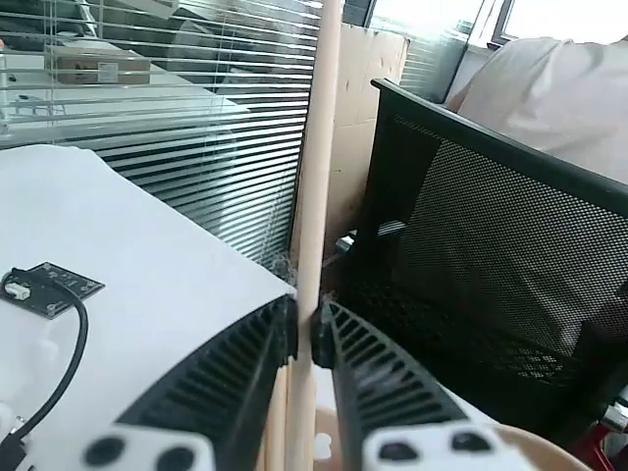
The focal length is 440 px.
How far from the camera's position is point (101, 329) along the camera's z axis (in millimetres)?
389

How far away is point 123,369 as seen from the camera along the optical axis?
1.182 feet

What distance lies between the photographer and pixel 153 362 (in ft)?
1.219

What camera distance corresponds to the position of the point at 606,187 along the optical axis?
48.5 centimetres

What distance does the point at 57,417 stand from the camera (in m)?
0.316

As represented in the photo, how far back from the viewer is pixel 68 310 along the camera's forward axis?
391 mm

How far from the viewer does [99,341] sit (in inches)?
14.87

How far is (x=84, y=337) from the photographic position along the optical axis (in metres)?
0.357
